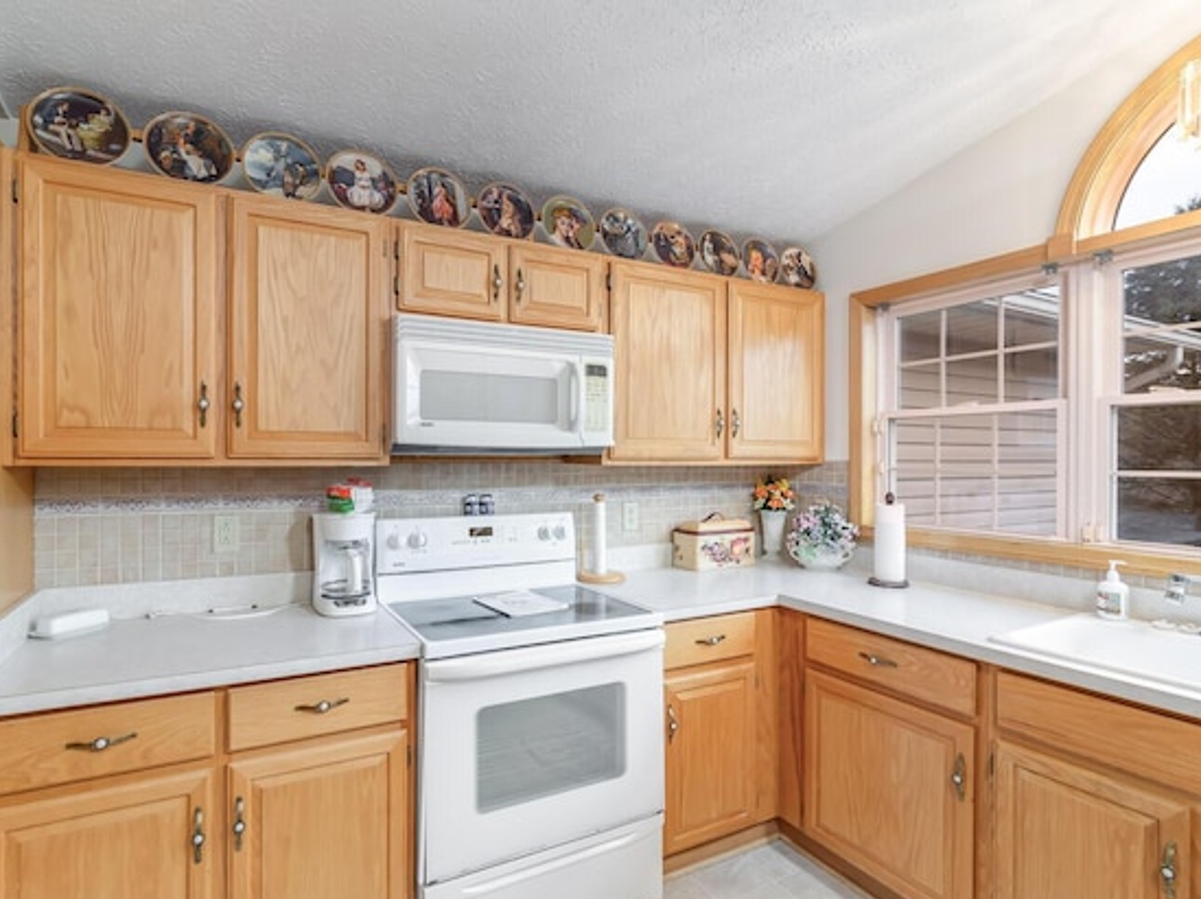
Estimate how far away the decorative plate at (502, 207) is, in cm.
225.2
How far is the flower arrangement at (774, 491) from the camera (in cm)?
297.9
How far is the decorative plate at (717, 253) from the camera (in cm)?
271.3
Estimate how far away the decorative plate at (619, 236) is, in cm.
249.2
